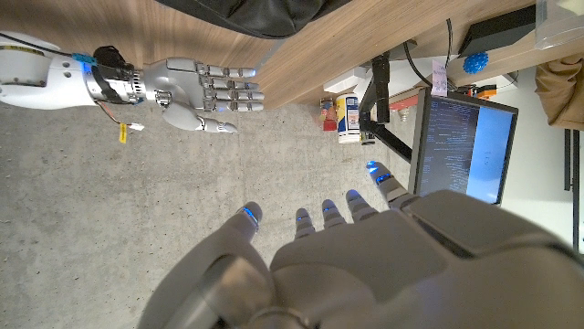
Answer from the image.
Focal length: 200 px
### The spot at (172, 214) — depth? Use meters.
0.764 meters

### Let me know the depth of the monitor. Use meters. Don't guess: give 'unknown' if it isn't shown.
0.643 meters

